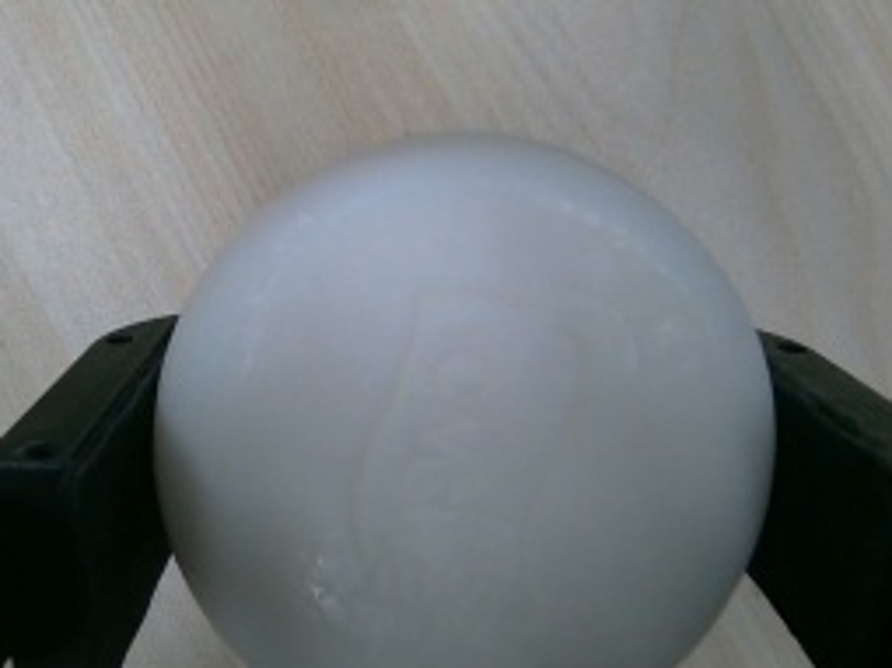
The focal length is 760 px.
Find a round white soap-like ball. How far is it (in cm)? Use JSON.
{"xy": [466, 407], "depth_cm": 6.8}
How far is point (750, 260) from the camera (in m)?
0.156
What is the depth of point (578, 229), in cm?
7.1
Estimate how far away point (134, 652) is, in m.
0.160
